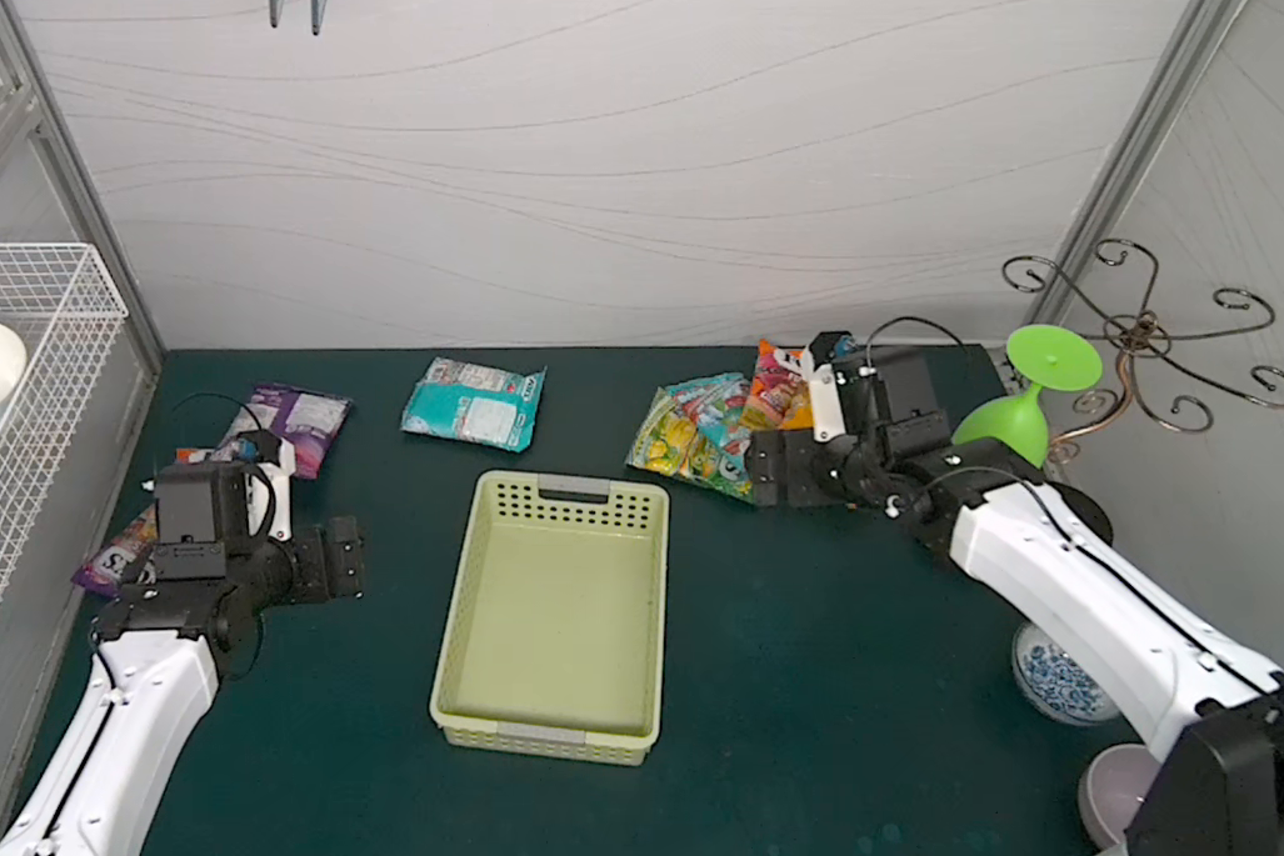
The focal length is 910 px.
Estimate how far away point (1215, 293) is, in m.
0.844
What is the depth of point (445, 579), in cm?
92.4
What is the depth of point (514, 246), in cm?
113.8
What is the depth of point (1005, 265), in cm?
86.2
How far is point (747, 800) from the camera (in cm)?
86.8
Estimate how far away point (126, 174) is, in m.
1.052
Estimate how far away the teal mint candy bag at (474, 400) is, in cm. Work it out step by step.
Real size: about 17.2 cm
Edge pixels: (410, 390), (539, 411)
Apparent size = sqrt((539 - 410)^2 + (411 - 390)^2) = 131 px
Depth = focal length * real size / apparent size = 910 * 17.2 / 131 = 119.5 cm
